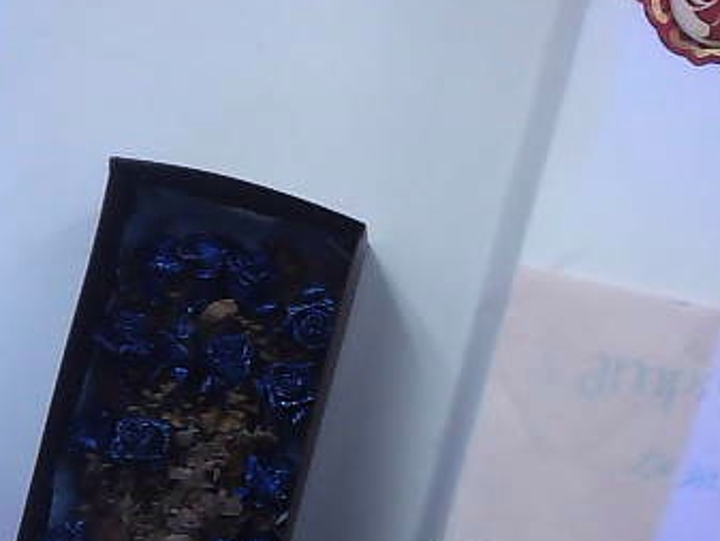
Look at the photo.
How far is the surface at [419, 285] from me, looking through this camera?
roughly 87 cm
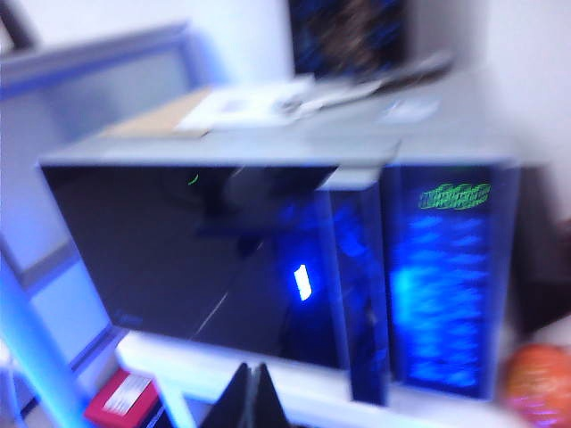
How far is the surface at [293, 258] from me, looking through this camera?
roughly 37 cm
